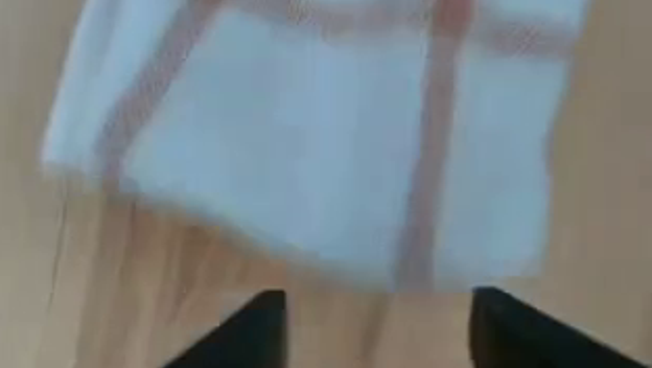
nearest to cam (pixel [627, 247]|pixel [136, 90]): pixel [136, 90]
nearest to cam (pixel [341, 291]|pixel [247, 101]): pixel [247, 101]
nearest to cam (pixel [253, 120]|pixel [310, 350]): pixel [253, 120]
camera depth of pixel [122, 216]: 15.5 cm
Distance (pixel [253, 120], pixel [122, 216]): 4.1 cm
